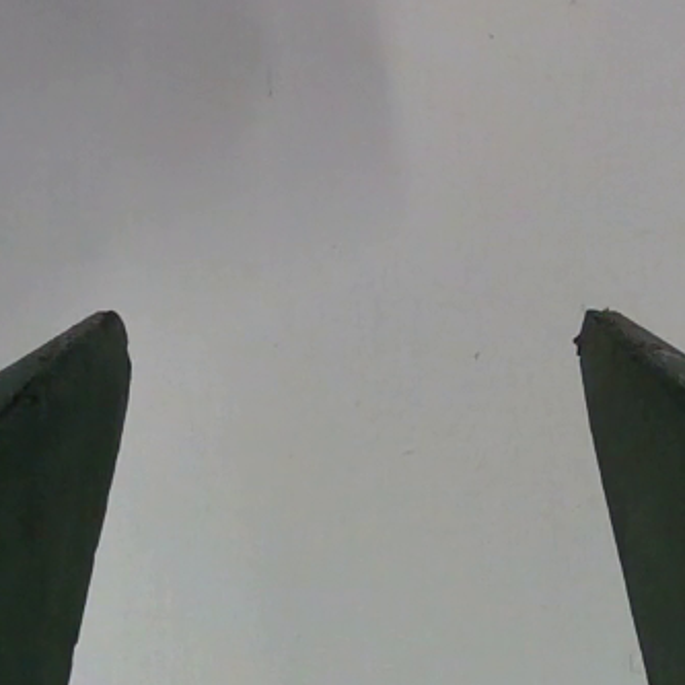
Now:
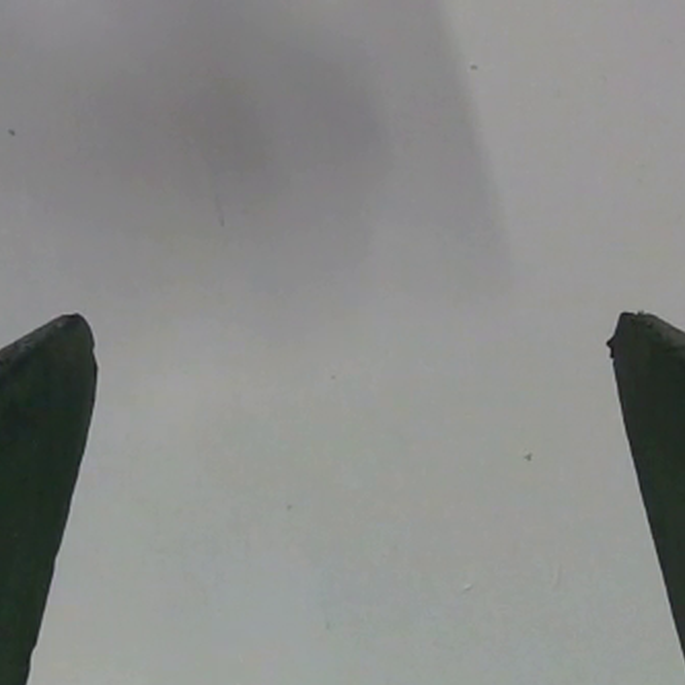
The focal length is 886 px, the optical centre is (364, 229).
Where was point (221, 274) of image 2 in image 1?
[255, 132]
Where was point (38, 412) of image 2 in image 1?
on the gripper
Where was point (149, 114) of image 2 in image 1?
out of view
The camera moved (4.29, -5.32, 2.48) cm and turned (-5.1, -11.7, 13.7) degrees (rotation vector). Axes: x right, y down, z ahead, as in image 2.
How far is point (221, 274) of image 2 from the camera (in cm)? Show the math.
In image 1: (255, 132)
Lens distortion: small
With the camera's turn undone = (255, 132) rotated by (5.1, 11.7, -13.7) degrees = (405, 60)
Disparity in y = 60 − 274 = -214 px
Pixels from centre = 60 − 229 = -169 px
Depth = (focal length × move down − pixels from centre × move ahead) ÷ disparity = (886 × (-5.32) − (-169) × 2.48) ÷ (-214) = (-4713.52 − (-419.12)) ÷ (-214) = -4294.4 ÷ (-214) = 20.1 cm
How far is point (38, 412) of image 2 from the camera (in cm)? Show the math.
In image 1: it moves with the camera, so can't triangulate
Estimated depth ≈ 12.3 cm
